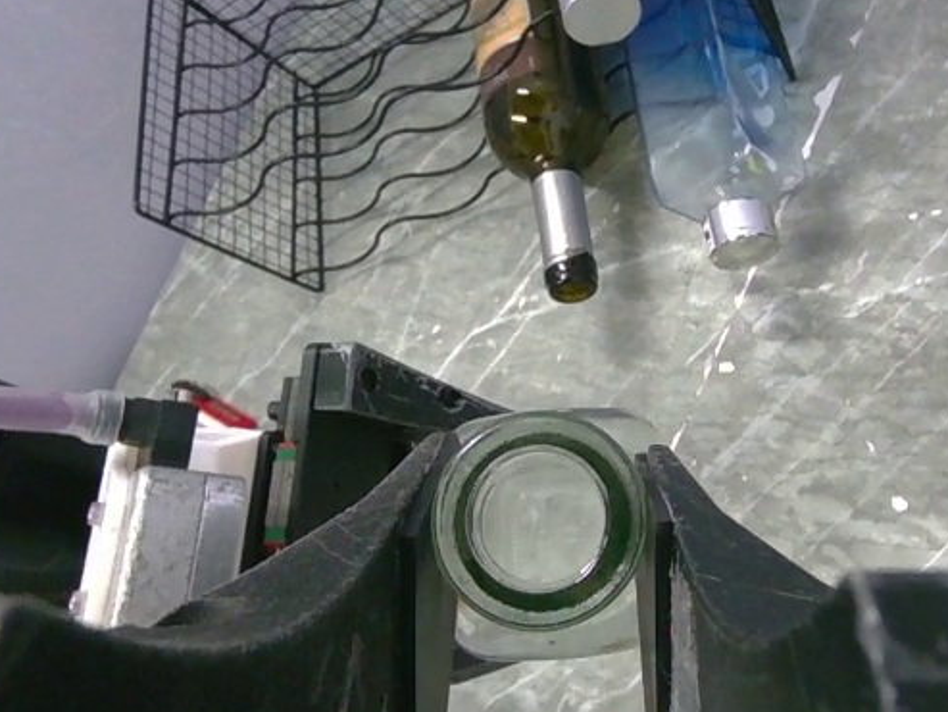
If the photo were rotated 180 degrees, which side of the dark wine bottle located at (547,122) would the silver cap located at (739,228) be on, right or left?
left

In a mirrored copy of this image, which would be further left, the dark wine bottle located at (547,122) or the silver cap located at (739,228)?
the silver cap

